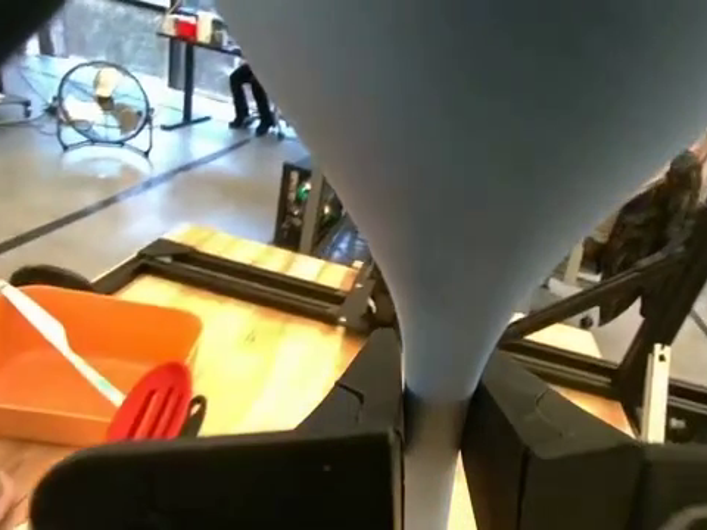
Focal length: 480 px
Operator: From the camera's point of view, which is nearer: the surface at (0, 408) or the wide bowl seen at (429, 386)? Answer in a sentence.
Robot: Looking at the surface at (0, 408) and the wide bowl seen at (429, 386), the camera sits closer to the wide bowl seen at (429, 386).
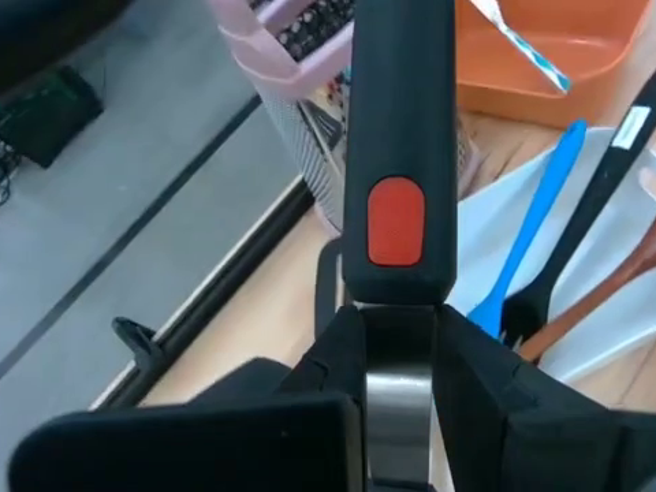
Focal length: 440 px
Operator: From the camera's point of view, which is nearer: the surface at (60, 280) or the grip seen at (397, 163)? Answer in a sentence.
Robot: Looking at the surface at (60, 280) and the grip seen at (397, 163), the camera sits closer to the grip seen at (397, 163).
